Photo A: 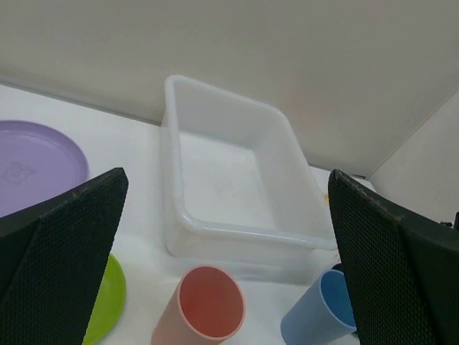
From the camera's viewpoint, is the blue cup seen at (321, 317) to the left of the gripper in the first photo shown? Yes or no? No
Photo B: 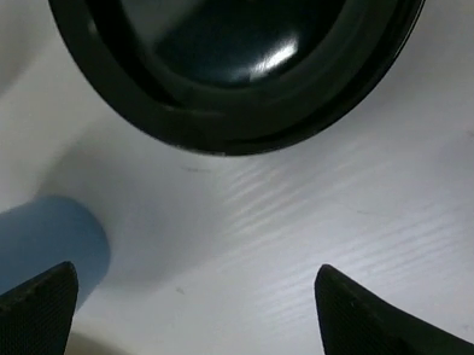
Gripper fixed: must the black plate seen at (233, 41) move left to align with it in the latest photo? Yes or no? Yes
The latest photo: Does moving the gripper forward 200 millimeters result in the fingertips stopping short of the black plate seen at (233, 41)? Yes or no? No
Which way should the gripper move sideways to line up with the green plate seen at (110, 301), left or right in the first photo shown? Left
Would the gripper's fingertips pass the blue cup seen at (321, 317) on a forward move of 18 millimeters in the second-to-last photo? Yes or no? No
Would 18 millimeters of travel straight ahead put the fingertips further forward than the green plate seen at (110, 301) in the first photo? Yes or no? No
